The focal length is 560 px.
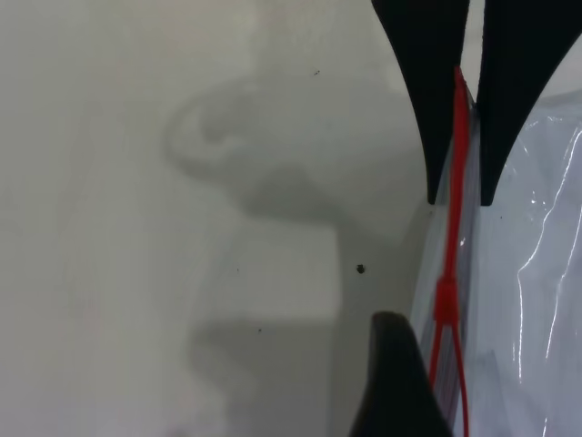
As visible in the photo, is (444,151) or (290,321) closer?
(444,151)

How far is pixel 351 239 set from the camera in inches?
11.64

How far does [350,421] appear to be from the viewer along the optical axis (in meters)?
0.08

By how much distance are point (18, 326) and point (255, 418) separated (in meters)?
0.12

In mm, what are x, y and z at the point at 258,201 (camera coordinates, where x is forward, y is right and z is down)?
(300, -21, -13)

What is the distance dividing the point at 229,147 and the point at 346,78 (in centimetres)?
7.8

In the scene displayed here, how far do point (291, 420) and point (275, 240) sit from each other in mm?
90

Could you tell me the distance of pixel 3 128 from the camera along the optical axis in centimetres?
30.4

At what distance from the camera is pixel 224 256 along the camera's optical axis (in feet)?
0.96

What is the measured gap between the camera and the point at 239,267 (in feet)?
0.95

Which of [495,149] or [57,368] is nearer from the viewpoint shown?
[495,149]

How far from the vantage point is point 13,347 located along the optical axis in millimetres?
275

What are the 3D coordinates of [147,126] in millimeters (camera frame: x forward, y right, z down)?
(309, -82, -55)

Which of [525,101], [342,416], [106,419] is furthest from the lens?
[106,419]

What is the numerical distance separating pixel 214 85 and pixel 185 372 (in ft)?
0.52

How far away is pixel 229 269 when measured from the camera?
29.1 cm

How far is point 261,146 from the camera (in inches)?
12.13
